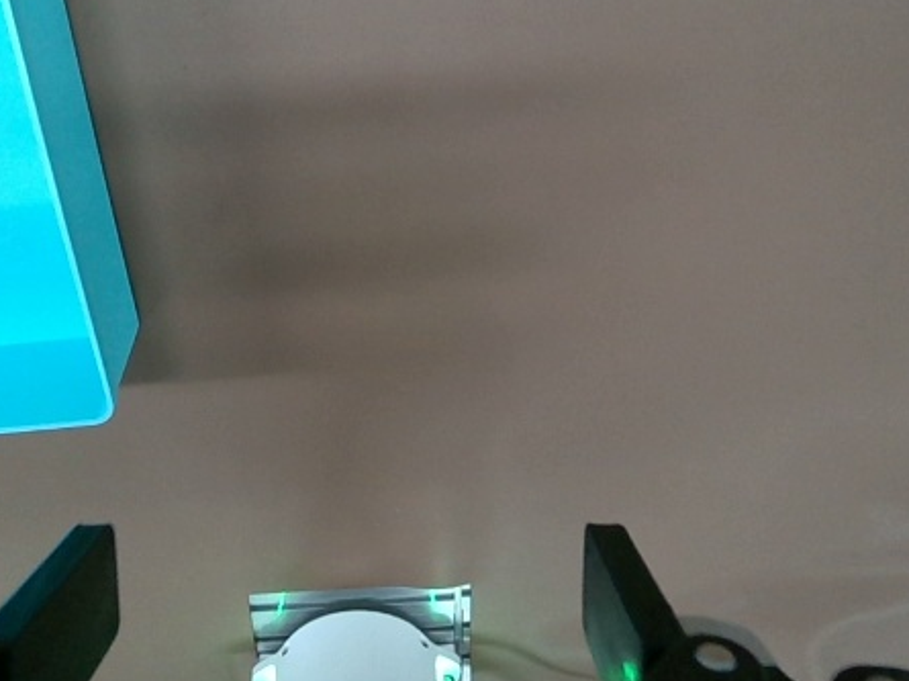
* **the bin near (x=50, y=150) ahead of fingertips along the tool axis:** 10in.
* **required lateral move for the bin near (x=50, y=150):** Left.
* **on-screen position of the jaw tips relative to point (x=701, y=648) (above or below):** Above.
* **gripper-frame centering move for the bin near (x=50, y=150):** 7in left, 3in up.
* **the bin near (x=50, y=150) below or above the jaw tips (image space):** Above.
